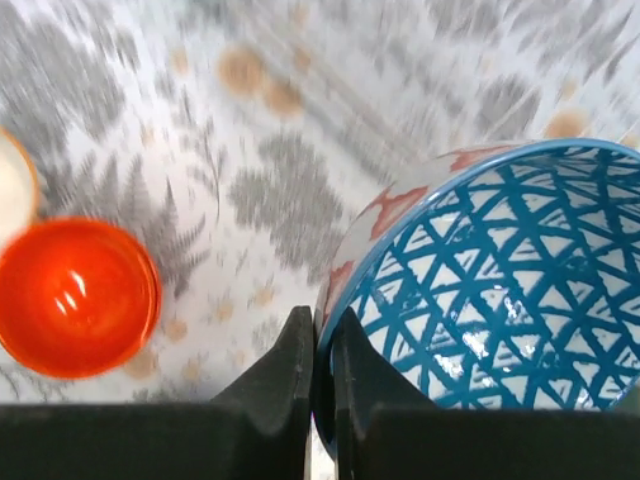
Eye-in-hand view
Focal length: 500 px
<question>Figure out whether the point at (333, 10) or the point at (496, 214) is nearer the camera.</question>
<answer>the point at (496, 214)</answer>
<question>How far apart are the point at (436, 293) and the point at (333, 10) in real space, point to point? Measure in centimeters.</question>
<answer>33.1 cm</answer>
<question>Is the point at (436, 293) further away from the camera than the point at (23, 86)?</question>
<answer>no</answer>
<question>How much is the distance from the point at (584, 34) to the point at (23, 86)? Measure in centimeters.</question>
<answer>48.5 cm</answer>
<question>Range to the point at (370, 176)? Measure in centimeters.</question>
<answer>42.6 cm</answer>
<question>How much distance separates the camera from the point at (74, 391)? Measure in centimeters.</question>
<answer>40.8 cm</answer>
<question>Where along the depth axis is the point at (584, 34), counting from the camera? Measure in centimeters.</question>
<answer>44.1 cm</answer>
